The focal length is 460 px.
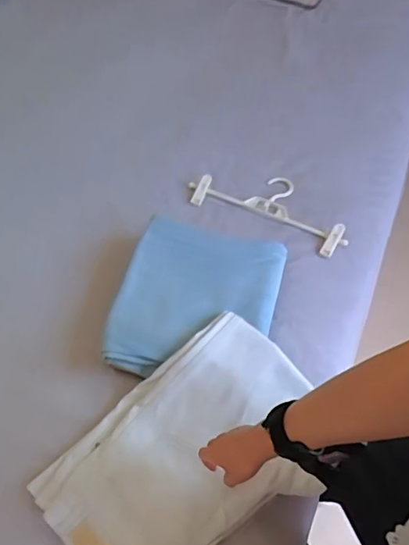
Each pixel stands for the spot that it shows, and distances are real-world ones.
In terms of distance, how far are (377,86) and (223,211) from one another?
1.867 ft

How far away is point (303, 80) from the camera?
4.048 feet

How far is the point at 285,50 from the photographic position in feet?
4.011

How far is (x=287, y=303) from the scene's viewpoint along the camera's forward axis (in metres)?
0.866

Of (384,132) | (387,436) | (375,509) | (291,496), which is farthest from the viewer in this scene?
(384,132)

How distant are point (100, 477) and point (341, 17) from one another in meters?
1.175

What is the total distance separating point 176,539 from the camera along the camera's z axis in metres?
0.599

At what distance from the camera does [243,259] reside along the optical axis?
0.812 m

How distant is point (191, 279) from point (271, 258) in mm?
147

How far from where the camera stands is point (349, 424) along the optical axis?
0.389m

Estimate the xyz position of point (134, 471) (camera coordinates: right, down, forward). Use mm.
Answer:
(-105, 302, 644)

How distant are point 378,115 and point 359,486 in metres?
0.927

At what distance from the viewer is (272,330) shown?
2.687ft

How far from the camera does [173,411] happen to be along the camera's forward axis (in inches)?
26.76

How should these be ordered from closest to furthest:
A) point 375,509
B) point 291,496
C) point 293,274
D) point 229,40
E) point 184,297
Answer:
1. point 375,509
2. point 291,496
3. point 184,297
4. point 293,274
5. point 229,40

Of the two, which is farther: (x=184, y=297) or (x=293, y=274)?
(x=293, y=274)

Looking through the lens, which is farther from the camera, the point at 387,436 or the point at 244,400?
the point at 244,400

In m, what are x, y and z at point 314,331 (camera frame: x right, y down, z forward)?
(0.186, 0.110, 0.834)

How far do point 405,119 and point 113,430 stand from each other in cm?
94.8

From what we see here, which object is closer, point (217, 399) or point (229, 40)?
point (217, 399)

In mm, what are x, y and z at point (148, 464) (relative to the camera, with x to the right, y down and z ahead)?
(-84, 292, 653)

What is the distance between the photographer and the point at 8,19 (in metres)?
1.149

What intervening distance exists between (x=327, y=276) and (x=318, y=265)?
0.084ft
